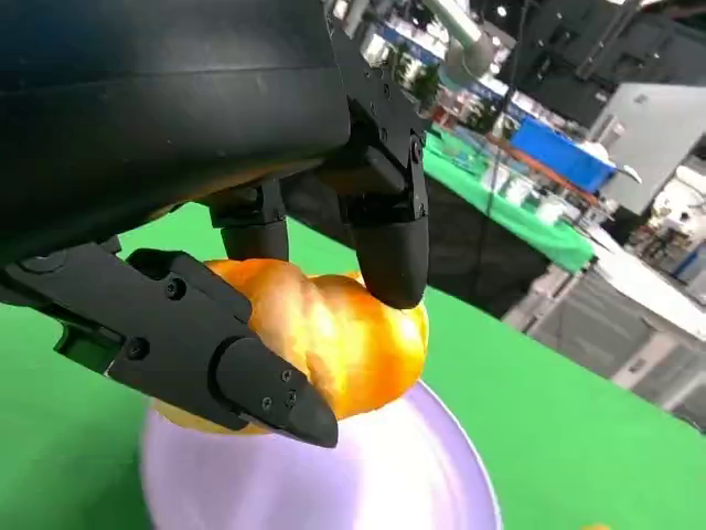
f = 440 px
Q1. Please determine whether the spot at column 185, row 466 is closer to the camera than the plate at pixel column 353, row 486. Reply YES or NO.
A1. YES

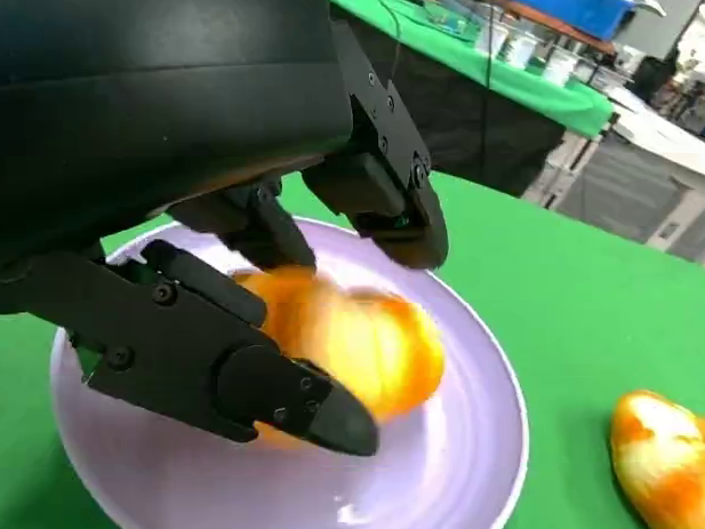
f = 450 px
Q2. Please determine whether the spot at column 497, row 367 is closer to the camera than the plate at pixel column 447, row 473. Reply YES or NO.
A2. NO

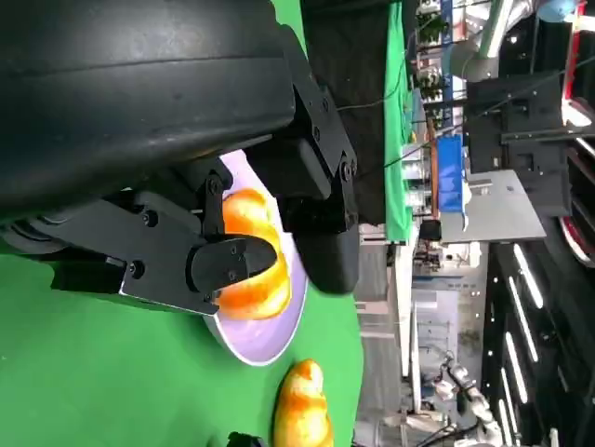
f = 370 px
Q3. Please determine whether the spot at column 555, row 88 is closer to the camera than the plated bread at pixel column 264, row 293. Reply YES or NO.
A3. NO

